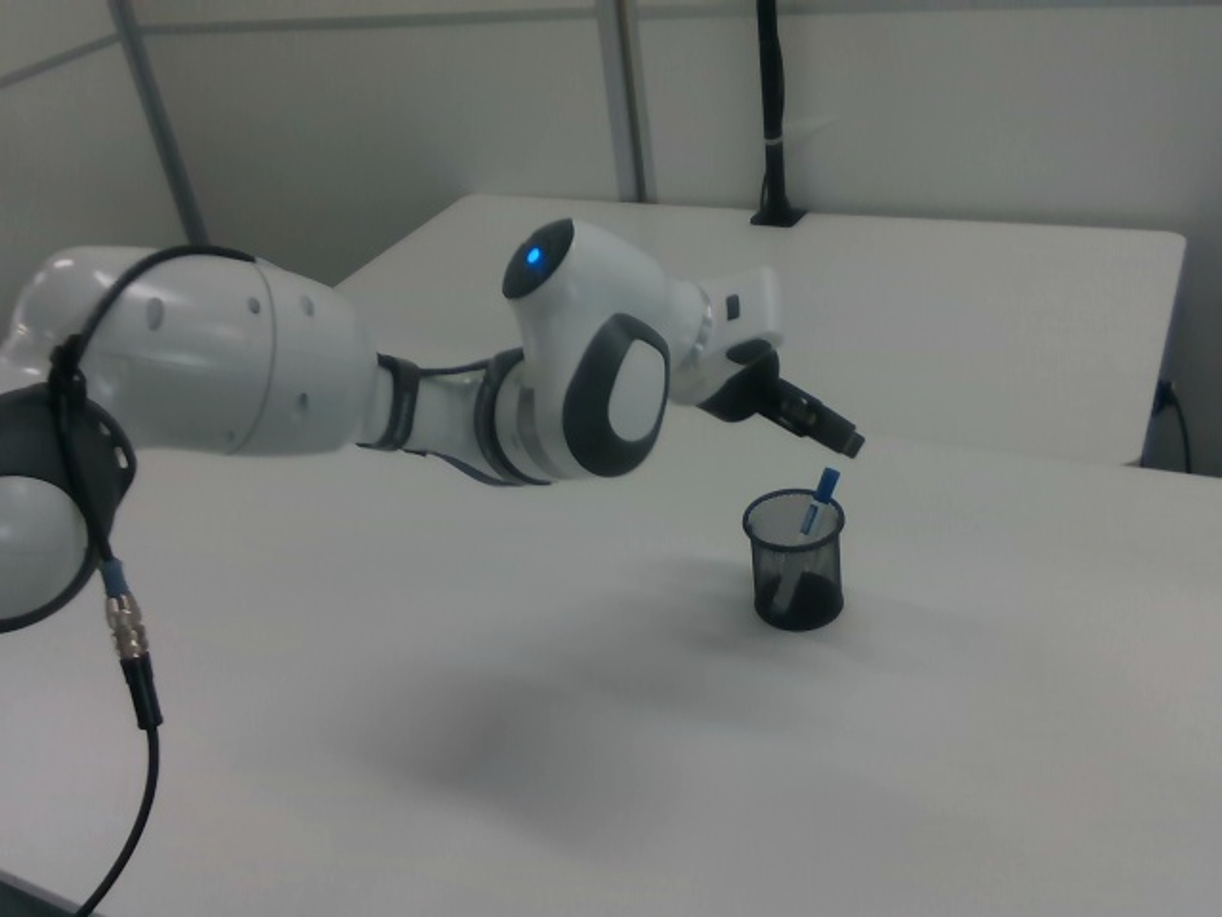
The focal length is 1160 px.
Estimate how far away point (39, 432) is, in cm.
52.4
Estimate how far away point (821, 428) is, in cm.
91.7
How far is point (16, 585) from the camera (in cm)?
51.6
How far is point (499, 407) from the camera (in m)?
0.822
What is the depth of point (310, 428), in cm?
64.3
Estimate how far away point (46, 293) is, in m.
0.577
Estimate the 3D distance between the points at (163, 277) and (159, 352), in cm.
4.1
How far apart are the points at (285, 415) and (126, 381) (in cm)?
8.3
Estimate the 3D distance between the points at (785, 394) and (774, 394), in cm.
1.2
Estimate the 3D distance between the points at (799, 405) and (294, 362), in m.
0.438
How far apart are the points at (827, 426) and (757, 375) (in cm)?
7.5
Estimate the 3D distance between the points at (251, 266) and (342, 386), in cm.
8.5
